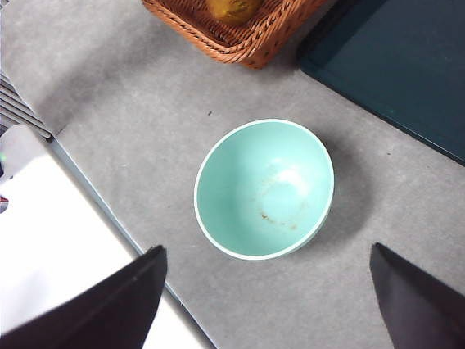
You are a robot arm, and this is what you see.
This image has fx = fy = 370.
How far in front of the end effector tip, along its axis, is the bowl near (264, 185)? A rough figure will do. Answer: 22 cm
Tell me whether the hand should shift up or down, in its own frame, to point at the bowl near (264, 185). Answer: down
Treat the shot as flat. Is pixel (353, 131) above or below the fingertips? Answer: above
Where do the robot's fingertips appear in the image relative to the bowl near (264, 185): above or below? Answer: below
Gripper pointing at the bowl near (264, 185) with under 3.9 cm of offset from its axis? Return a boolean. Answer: false
